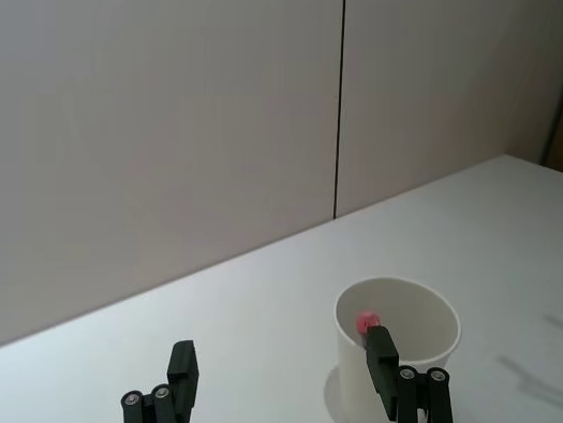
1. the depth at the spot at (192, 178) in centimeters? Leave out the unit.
47.1
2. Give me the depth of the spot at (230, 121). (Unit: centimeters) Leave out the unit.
46.9
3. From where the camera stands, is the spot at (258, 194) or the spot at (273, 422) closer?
spot at (273, 422)
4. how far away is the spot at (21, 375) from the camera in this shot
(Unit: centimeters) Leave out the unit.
38.5
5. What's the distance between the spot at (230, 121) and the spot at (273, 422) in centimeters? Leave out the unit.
30.4
